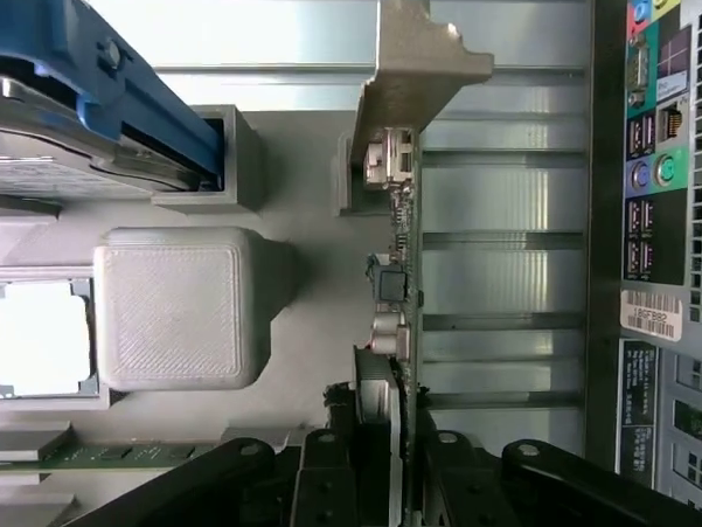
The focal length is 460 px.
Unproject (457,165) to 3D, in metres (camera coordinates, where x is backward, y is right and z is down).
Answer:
(-0.221, 0.051, -0.047)

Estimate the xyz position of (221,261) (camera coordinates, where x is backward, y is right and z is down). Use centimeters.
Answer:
(-7.7, -2.2, 0.0)

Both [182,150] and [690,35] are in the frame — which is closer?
[182,150]

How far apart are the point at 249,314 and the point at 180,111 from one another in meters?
0.09

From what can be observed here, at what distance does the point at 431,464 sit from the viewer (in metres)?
0.10

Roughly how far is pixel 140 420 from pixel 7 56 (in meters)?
0.19

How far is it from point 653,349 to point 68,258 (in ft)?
0.91

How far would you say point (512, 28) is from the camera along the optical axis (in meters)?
0.22

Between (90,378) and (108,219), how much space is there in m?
0.07

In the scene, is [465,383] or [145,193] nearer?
[145,193]

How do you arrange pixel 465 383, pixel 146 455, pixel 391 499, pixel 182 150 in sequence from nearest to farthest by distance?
1. pixel 391 499
2. pixel 182 150
3. pixel 146 455
4. pixel 465 383

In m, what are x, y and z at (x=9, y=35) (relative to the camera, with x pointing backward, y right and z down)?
(-0.065, -0.048, -0.032)

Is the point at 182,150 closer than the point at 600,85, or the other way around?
the point at 182,150

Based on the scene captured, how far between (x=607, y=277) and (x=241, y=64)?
19.7 centimetres

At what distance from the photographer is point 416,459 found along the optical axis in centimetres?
11.6

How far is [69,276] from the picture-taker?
20.4 cm

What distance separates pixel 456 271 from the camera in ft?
0.73

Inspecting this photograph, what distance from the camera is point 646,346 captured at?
210 mm

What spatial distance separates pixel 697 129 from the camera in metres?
0.17

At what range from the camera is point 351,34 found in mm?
219

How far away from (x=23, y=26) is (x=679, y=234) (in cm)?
20.6

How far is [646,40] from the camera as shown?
192mm

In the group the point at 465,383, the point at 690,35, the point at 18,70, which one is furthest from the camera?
the point at 465,383
